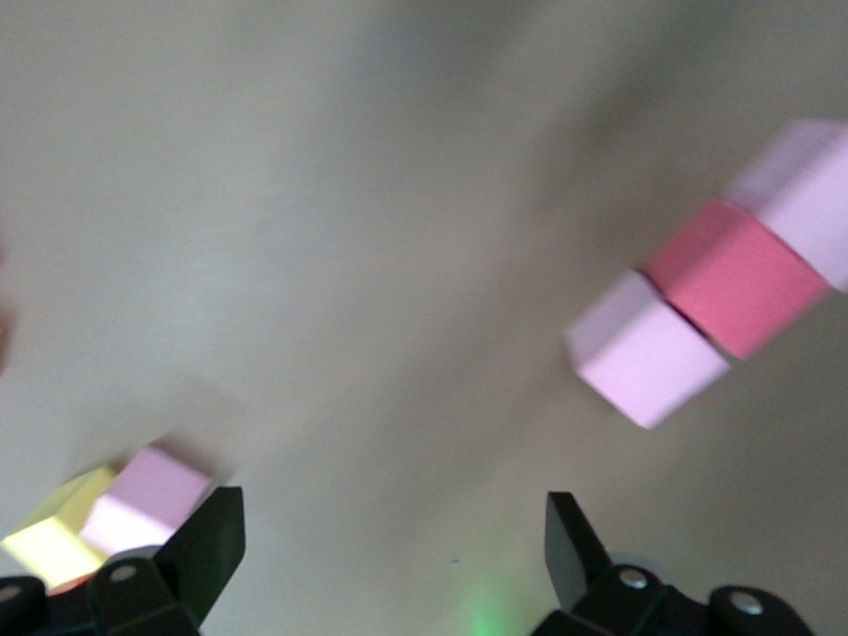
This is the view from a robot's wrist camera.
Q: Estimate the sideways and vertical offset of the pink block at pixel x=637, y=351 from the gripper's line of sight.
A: Go 5.3in right and 1.3in up.
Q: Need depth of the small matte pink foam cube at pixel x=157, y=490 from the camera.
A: That's 16.3in.
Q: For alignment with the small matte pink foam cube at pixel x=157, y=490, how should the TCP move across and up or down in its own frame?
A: Move 8.3in left and 3.8in down.
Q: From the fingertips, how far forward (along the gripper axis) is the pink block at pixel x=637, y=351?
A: 5.5in along the approach axis.
